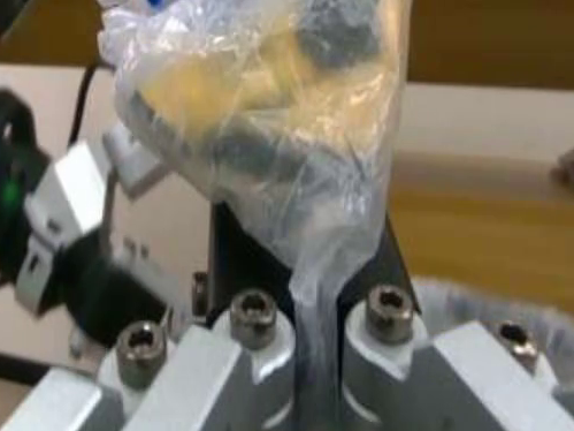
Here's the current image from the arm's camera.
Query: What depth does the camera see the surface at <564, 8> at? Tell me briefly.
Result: The range from the camera to the surface at <564, 8> is 67.8 centimetres.
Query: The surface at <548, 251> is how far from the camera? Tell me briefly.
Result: The surface at <548, 251> has a depth from the camera of 49.8 centimetres.
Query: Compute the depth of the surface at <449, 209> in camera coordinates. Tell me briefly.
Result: The surface at <449, 209> appears at a camera distance of 51.5 centimetres.
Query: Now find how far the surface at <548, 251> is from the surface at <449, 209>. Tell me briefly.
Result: The distance of the surface at <449, 209> from the surface at <548, 251> is about 8.3 centimetres.
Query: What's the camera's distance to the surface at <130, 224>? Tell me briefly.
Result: In this image, the depth of the surface at <130, 224> is roughly 115.5 centimetres.
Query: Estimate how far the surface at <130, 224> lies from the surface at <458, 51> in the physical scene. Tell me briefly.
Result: Taking depth into account, the surface at <458, 51> and the surface at <130, 224> are 72.1 centimetres apart.
